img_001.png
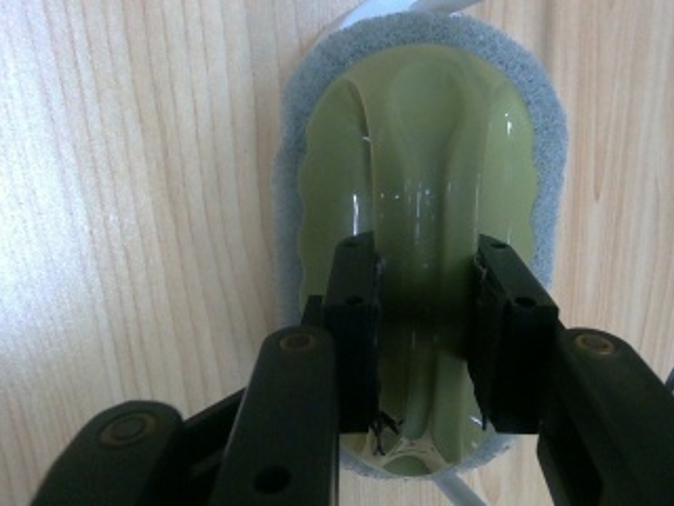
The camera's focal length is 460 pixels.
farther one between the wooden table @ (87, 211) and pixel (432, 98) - The wooden table @ (87, 211)
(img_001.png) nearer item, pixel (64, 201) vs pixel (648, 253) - Pixel (64, 201)
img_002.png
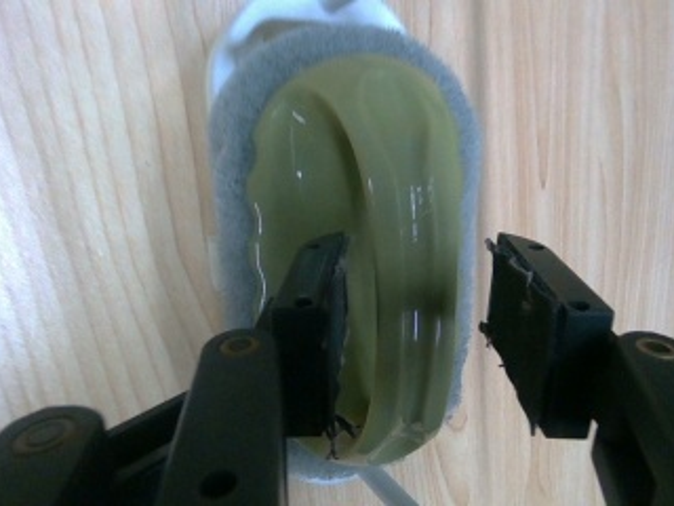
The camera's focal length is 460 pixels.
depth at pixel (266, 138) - 11.1 cm
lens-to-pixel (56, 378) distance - 14.4 cm
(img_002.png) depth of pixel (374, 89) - 9.2 cm
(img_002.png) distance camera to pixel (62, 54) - 13.0 cm
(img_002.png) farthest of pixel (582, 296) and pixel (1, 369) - Pixel (1, 369)
